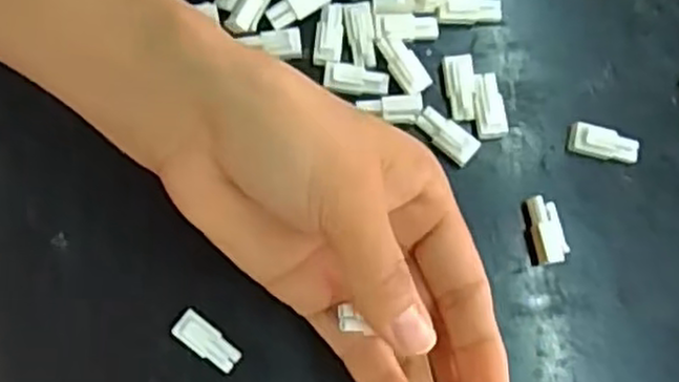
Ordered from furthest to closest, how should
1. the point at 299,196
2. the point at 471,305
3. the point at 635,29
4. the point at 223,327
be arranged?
the point at 635,29, the point at 223,327, the point at 471,305, the point at 299,196

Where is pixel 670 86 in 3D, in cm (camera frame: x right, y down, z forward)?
(13.0, -4.1, 30.6)

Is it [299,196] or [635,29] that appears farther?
[635,29]

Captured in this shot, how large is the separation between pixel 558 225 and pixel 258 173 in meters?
0.12

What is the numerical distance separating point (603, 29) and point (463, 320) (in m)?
0.14

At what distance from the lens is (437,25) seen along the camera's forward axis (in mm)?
300

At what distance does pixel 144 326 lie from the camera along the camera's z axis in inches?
10.97

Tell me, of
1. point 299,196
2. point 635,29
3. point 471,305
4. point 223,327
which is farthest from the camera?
point 635,29

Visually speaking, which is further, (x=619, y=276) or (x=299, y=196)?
(x=619, y=276)

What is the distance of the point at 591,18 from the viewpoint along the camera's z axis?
1.012 feet

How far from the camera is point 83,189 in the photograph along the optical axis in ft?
0.94

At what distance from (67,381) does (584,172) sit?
20.9cm

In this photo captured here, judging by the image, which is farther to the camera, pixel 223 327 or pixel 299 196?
pixel 223 327

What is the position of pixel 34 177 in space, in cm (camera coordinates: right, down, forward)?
(-11.8, -0.5, 29.0)

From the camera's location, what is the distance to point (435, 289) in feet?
0.84

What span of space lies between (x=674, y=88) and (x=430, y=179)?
0.12m

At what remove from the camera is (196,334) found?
27.1cm

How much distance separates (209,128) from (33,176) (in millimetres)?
104

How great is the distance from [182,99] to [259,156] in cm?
3.0

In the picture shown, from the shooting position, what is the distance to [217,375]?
275 mm

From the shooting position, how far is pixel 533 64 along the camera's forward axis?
30.4 centimetres

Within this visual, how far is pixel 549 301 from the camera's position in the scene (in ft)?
0.94

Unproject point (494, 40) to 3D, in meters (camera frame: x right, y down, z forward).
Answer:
(0.061, -0.060, 0.304)
